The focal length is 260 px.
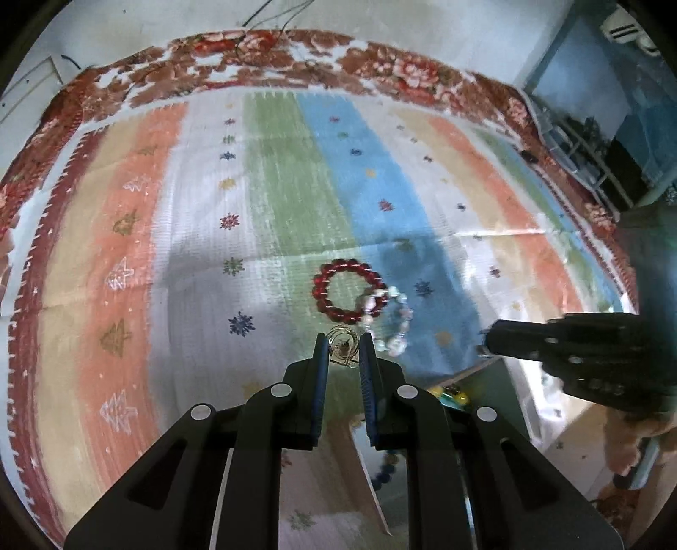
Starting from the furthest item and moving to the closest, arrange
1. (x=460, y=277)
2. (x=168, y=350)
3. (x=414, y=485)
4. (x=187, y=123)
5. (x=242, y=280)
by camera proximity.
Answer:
(x=187, y=123)
(x=460, y=277)
(x=242, y=280)
(x=168, y=350)
(x=414, y=485)

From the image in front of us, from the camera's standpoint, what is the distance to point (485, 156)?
0.525 m

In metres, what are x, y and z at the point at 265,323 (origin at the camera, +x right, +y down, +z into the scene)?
(-0.067, 0.038, 0.219)

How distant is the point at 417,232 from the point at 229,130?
0.328 metres

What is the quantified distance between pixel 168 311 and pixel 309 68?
72.0 cm

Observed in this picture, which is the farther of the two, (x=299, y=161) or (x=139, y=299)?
(x=299, y=161)

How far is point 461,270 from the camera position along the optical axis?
30.5 centimetres

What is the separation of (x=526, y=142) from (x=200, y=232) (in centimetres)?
114.3

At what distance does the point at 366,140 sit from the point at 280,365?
37.5 cm

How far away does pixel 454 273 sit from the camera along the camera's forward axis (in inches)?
11.83

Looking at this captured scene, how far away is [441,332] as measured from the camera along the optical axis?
25.8 cm

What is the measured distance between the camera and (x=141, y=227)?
22.5cm

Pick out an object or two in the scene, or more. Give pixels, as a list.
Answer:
- gold wire ring (344,348)

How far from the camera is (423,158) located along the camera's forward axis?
41.5 centimetres

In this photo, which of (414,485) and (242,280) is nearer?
(414,485)

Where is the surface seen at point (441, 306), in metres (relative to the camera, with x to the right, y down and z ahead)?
(0.110, 0.029, 0.274)

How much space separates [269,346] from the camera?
0.211 m

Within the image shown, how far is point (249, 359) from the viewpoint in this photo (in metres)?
0.200
